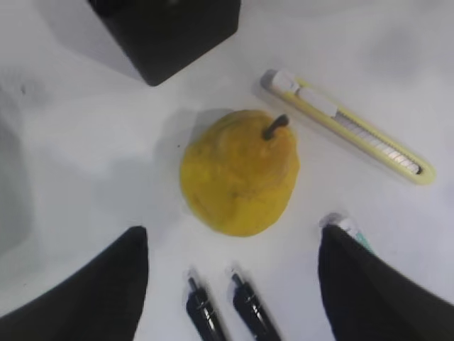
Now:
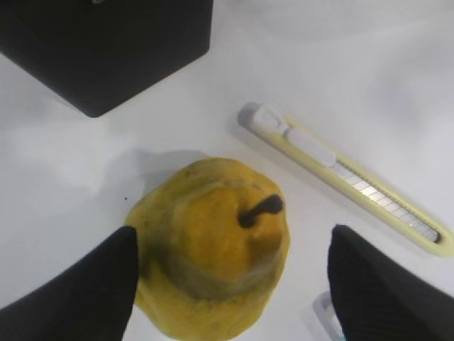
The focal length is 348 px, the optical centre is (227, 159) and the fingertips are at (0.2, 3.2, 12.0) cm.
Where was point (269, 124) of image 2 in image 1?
[285, 85]
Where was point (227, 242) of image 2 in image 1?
[255, 149]
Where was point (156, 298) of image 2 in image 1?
[207, 196]
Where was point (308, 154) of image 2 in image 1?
[315, 107]
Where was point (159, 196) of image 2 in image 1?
[206, 134]
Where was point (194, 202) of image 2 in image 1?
[231, 130]
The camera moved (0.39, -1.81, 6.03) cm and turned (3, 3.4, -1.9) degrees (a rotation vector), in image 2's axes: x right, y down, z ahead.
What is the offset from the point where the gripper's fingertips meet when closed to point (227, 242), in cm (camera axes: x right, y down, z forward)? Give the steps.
Match in image 1: (255, 149)
Lens distortion: small
Corrected for the turn = (255, 149) rotated by (-3, -3.4, 1.9) degrees = (234, 168)
Parallax in y = 168 - 242 = -74 px
Pixels from centre = 168 - 159 = 9 px
Depth = (focal length * move down - pixels from centre * move ahead) / parallax = (348 * (-1.81) - 9 * 6.03) / (-74) = (-629.88 - 54.27) / (-74) = -684.15 / (-74) = 9.2 cm
Right of the camera = (x - centre x) * depth / focal length = (227 - 227) * 9.2 / 348 = 0.0 cm
Down from the camera = (y - centre y) * depth / focal length = (242 - 159) * 9.2 / 348 = 2.2 cm
Offset = (right, down, depth) - fingertips = (0.0, 2.2, 9.2) - (0.2, 3.2, 12.0) = (-0.2, -1.0, -2.8) cm
Is that point where the fingertips would close? no
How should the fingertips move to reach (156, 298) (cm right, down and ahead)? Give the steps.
Match in image 1: (207, 196)
Lens distortion: small
Corrected for the turn = (207, 196) rotated by (-3, -3.4, 1.9) degrees = (184, 214)
Parallax in y = 214 - 298 = -84 px
Pixels from centre = 214 - 159 = 55 px
Depth = (focal length * move down - pixels from centre * move ahead) / parallax = (348 * (-1.81) - 55 * 6.03) / (-84) = (-629.88 - 331.65) / (-84) = -961.53 / (-84) = 11.4 cm
Right of the camera = (x - centre x) * depth / focal length = (156 - 227) * 11.4 / 348 = -2.3 cm
Down from the camera = (y - centre y) * depth / focal length = (298 - 159) * 11.4 / 348 = 4.6 cm
Offset = (right, down, depth) - fingertips = (-2.3, 4.6, 11.4) - (0.2, 3.2, 12.0) = (-2.5, 1.4, -0.6) cm
Is that point where the fingertips would close? maybe
